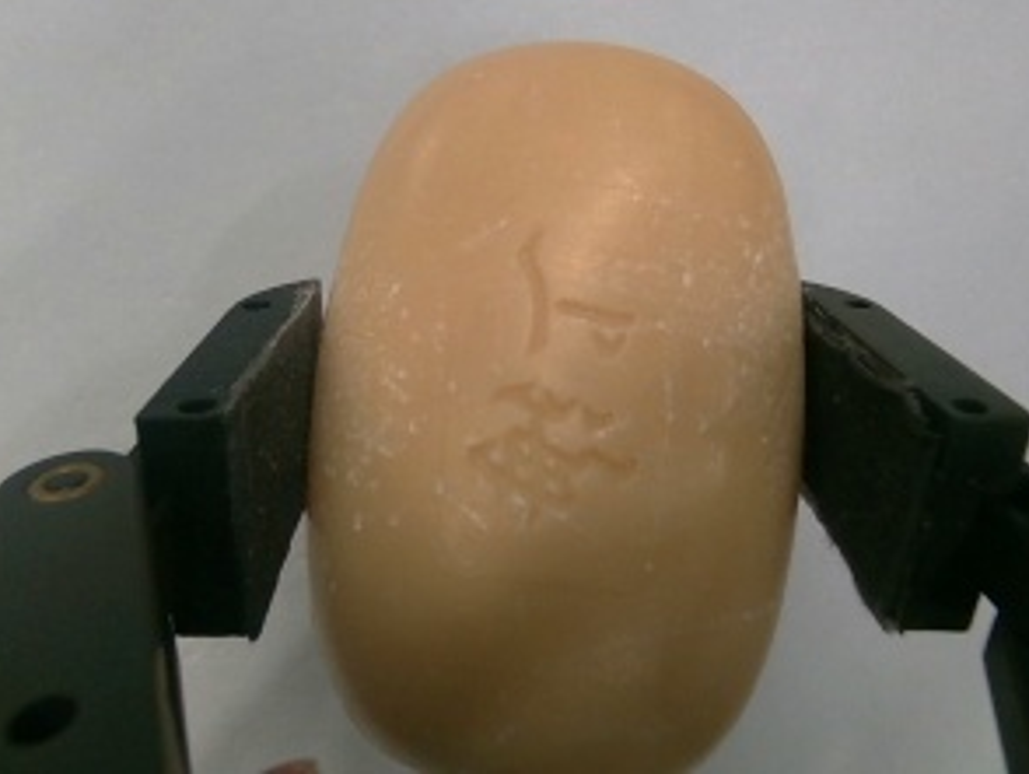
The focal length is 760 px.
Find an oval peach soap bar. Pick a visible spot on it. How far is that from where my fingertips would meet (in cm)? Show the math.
Where the fingertips would meet: pixel (534, 321), depth ≈ 10.8 cm
Oval peach soap bar: pixel (558, 383), depth ≈ 7.3 cm
Ahead = object depth − fingertip depth = 7.3 − 10.8 = -3.5 cm
Right of the fingertips ≈ 0.1 cm
Down from the fingertips ≈ 0.7 cm
Straight-line distance = √(ahead² + right² + down²) = √((-3.5)² + 0.1² + 0.7²) = 3.6 cm
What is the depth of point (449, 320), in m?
0.077
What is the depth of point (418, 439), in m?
0.076
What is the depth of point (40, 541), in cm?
6.3
